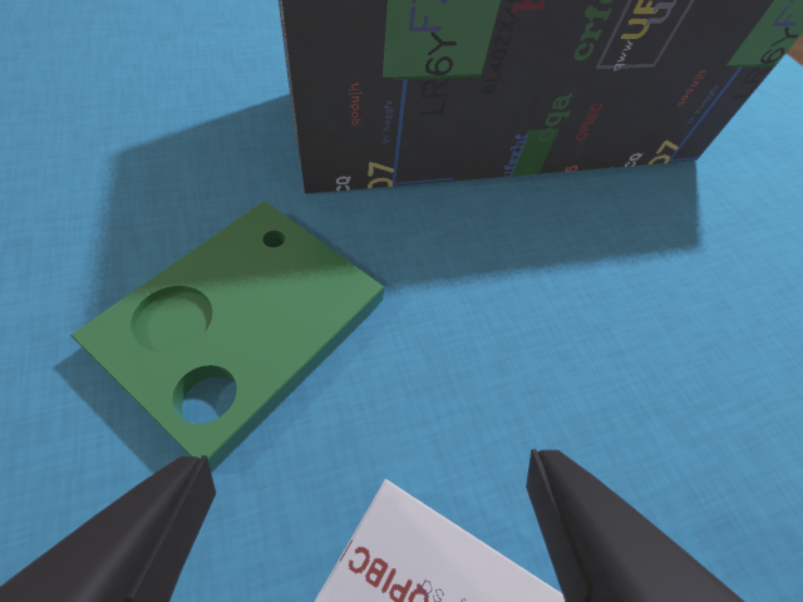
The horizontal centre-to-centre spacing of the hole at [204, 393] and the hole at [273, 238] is 7.2cm.
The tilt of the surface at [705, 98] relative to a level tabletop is 90 degrees.
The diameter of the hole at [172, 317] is 2.9cm.
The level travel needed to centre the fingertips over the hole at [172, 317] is 9.9cm.
